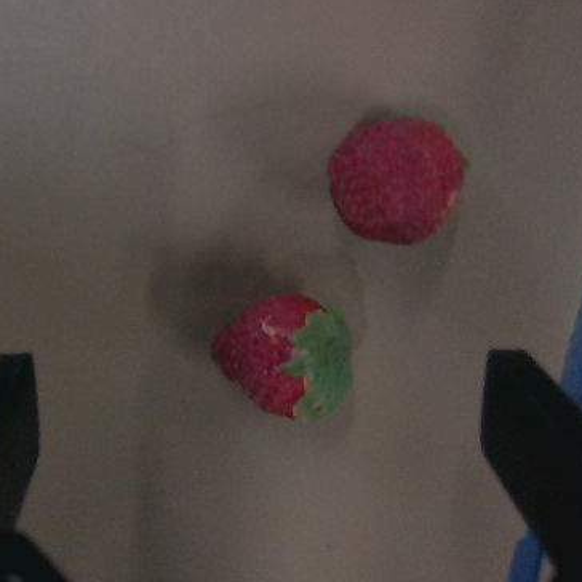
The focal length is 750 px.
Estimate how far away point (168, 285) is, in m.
0.202
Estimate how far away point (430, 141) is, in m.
0.167
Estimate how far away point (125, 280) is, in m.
0.202
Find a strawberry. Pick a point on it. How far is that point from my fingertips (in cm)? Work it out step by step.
Where the fingertips would meet: pixel (258, 376), depth ≈ 15.9 cm
Strawberry: pixel (285, 349), depth ≈ 17.7 cm
Forward = object depth - fingertip depth = 17.7 - 15.9 = 1.8 cm
Right of the fingertips ≈ 0.8 cm
Down from the fingertips ≈ -0.2 cm
Straight-line distance = sqrt(forward^2 + right^2 + down^2) = sqrt(1.8^2 + 0.8^2 + (-0.2)^2) = 2.0 cm
